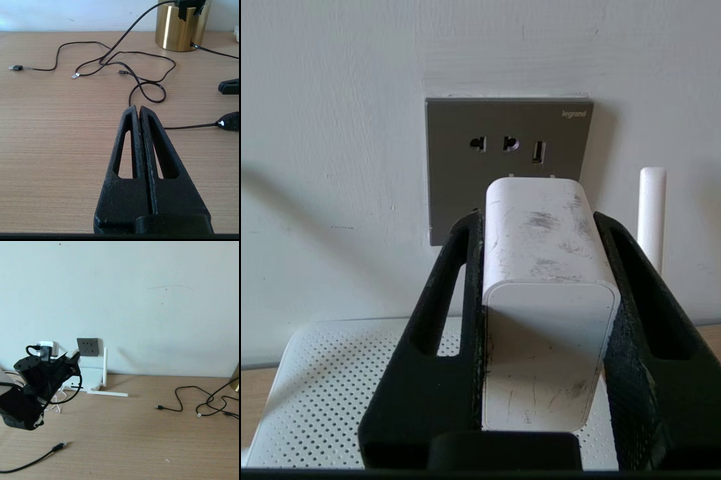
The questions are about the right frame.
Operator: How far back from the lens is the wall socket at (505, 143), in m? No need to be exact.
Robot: 0.23
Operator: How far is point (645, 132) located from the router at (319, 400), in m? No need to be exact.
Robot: 0.25
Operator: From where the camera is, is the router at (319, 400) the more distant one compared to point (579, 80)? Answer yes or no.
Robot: yes
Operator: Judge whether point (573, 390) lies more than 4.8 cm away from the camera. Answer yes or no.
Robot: yes
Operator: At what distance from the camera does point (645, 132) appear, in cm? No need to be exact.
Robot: 24
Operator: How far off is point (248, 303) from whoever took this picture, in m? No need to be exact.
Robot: 0.29
